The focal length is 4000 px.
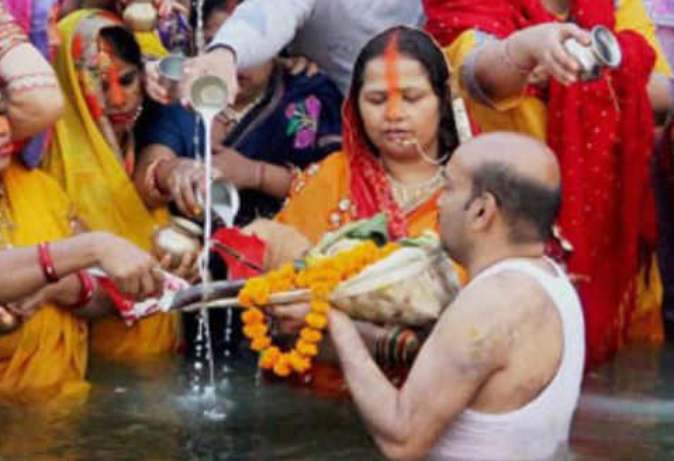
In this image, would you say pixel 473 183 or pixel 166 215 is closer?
pixel 473 183

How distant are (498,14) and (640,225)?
879mm

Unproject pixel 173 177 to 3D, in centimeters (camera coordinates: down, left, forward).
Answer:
(-17, 52, 1266)

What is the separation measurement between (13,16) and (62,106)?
458mm

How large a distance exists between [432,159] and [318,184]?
0.37 meters

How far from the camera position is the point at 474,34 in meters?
12.5

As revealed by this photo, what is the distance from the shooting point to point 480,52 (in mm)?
12368

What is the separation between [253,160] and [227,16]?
1.70 feet

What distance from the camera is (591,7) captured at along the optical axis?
12.8 metres

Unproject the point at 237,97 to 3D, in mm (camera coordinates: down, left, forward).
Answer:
(-435, 327, 13079)

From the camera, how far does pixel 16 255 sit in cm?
1160

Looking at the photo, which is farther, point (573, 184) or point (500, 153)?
point (573, 184)

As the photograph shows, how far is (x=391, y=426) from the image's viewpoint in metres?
10.4

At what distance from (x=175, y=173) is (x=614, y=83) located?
1419 mm

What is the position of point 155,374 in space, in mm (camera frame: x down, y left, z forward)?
(453, 570, 12548)

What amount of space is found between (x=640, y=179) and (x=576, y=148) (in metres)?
0.33

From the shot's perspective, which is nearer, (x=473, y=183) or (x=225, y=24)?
(x=473, y=183)

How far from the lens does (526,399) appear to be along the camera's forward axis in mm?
10427

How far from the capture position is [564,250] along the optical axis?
12447 millimetres

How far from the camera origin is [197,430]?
37.6 feet

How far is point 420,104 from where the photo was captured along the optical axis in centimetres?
1205
